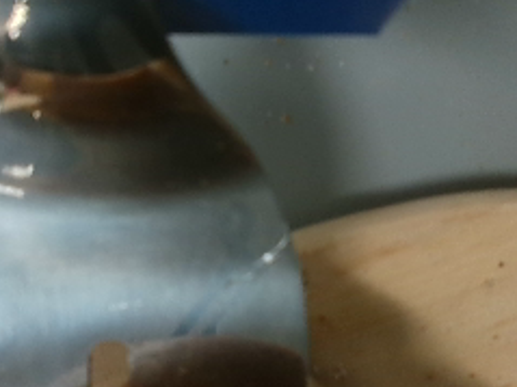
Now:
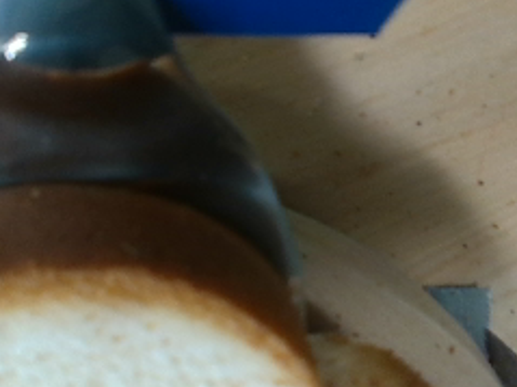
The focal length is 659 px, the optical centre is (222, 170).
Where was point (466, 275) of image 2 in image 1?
out of view
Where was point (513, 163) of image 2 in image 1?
out of view
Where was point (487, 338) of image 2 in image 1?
out of view
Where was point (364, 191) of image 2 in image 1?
out of view
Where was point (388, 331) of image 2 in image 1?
out of view
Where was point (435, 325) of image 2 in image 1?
out of view
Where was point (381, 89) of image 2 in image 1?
[509, 310]
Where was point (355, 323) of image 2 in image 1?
out of view
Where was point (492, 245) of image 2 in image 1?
out of view
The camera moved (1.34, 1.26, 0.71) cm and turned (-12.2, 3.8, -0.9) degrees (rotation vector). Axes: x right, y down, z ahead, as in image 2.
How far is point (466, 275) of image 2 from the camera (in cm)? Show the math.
Same point in image 1: out of view, so can't triangulate
Estimated depth ~ 12.2 cm
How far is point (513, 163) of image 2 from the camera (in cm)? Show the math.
Same point in image 1: out of view, so can't triangulate
Estimated depth ~ 11.3 cm
